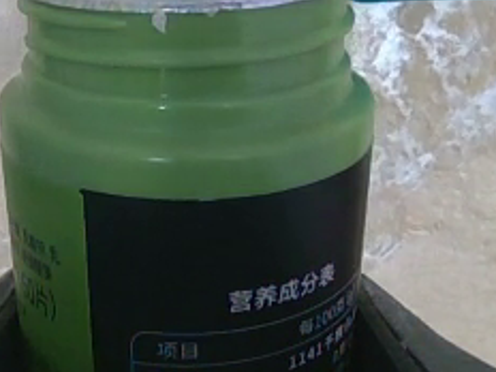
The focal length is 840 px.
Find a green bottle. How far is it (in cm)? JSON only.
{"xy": [189, 107], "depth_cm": 9.1}
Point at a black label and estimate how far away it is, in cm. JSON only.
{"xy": [221, 298], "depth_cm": 9.8}
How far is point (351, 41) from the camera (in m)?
0.179
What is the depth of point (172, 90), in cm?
9.0
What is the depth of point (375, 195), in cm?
19.9
